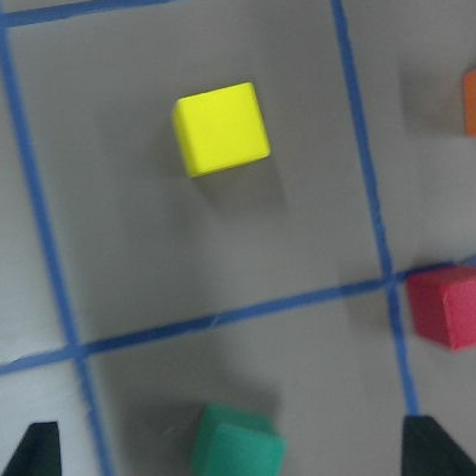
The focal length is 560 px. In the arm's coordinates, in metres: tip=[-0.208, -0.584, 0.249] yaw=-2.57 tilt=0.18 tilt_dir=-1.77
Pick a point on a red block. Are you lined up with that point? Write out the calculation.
Red block: at (460, 303)
Where the gripper would land: (162, 314)
Gap right in the picture ≈ 0.200 m
Gap up in the picture ≈ 0.007 m
Picture right, in the arm's axes = (cos(yaw), sin(yaw)) = (cos(-2.57), sin(-2.57)) = (-0.841, -0.541)
Picture up, in the arm's axes = (-sin(yaw), cos(yaw)) = (0.541, -0.841)
Move = gap right × picture right + gap up × picture up = 0.200 × (-0.841, -0.541) + 0.007 × (0.541, -0.841) = (-0.164, -0.114) m
Goal = tip + move = (-0.208, -0.584) + (-0.164, -0.114) = (-0.372, -0.698) m
Distance to move = √((-0.164)² + (-0.114)²) = 0.200 m
Lined up (within 0.02 m)? 0.200 ≥ 0.02, so no
